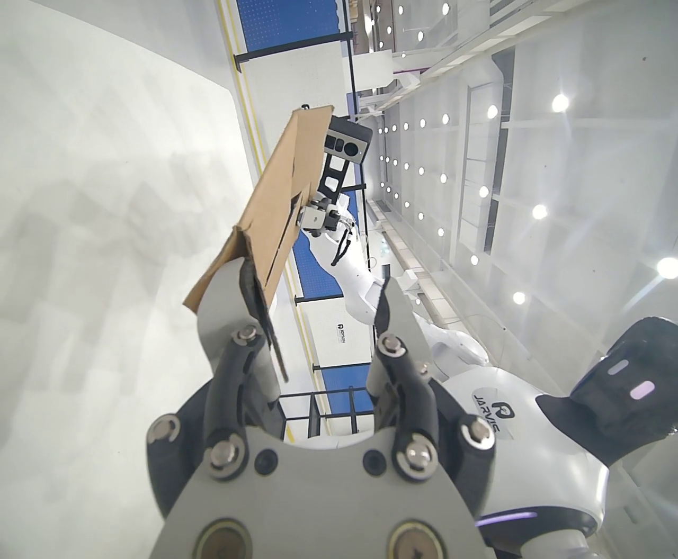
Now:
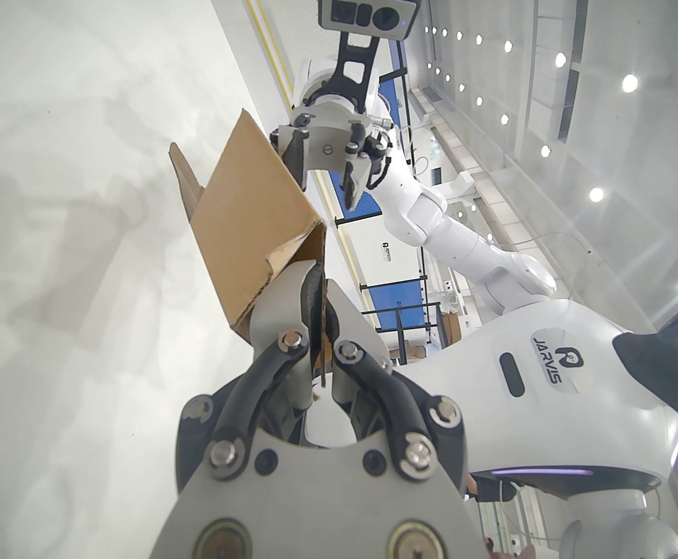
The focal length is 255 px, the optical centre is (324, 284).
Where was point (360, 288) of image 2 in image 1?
[313, 368]
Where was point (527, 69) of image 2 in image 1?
[458, 197]
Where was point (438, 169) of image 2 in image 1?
[388, 265]
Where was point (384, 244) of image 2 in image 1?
[340, 326]
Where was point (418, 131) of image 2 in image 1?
[372, 232]
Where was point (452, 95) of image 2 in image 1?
[399, 209]
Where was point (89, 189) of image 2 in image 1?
[139, 223]
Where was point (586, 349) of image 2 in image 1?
[515, 403]
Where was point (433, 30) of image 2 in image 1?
[386, 160]
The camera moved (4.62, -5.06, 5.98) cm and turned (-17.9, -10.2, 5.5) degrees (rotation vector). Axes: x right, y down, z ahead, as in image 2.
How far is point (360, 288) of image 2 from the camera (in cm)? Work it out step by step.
Match in image 1: (313, 368)
Lens distortion: small
Corrected for the turn = (313, 368) rotated by (17.9, 10.2, -5.5) degrees = (362, 284)
Disparity in y = 284 - 288 = -4 px, too small to triangulate
Estimated depth: about 410.6 cm
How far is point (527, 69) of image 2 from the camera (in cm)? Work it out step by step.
Match in image 1: (458, 197)
Lens distortion: too large to triangulate
Estimated depth: about 373.6 cm
